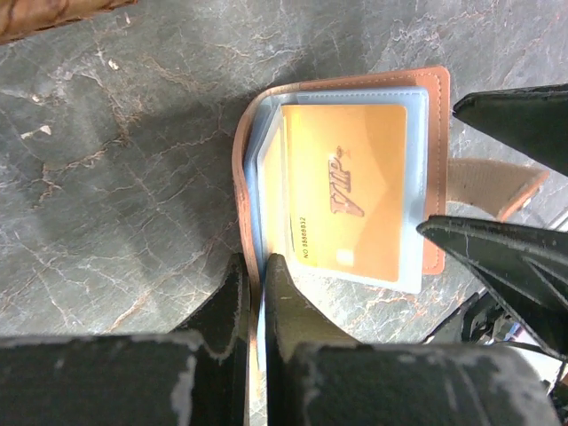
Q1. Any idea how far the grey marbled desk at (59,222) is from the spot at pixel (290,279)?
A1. 87 mm

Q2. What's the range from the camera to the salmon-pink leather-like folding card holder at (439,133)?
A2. 146 mm

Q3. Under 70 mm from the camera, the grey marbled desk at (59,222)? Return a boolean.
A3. false

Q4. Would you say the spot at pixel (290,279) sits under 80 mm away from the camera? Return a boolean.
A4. false

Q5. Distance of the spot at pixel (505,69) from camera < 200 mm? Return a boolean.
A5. false

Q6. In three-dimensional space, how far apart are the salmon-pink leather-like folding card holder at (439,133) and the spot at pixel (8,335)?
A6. 178 mm

